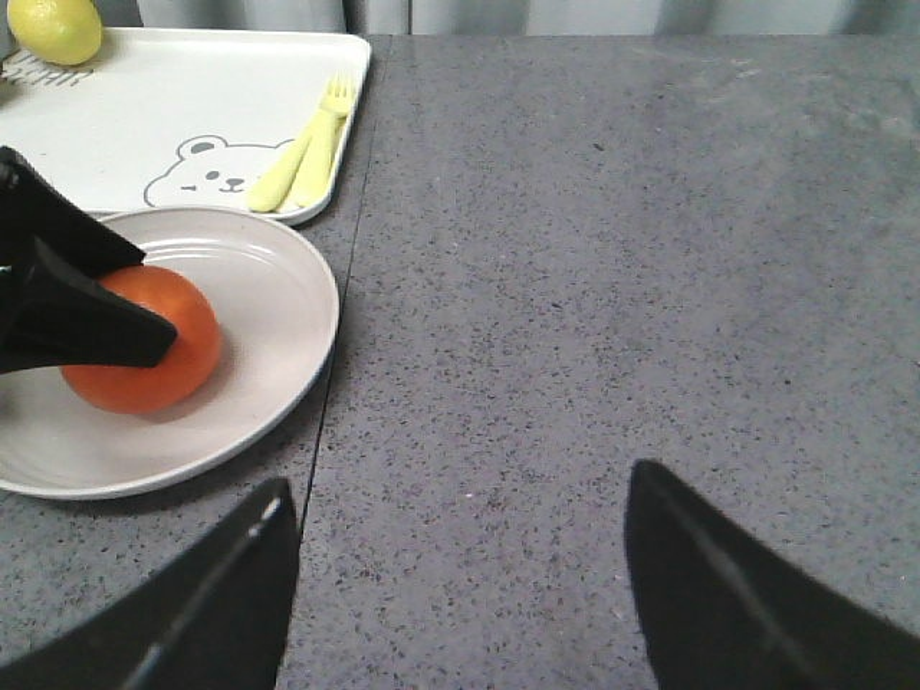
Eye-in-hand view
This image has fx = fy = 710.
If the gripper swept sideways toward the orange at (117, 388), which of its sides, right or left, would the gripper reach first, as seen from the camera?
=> Right.
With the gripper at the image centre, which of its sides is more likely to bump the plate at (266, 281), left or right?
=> Left.
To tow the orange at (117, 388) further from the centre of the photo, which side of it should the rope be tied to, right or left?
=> Left.
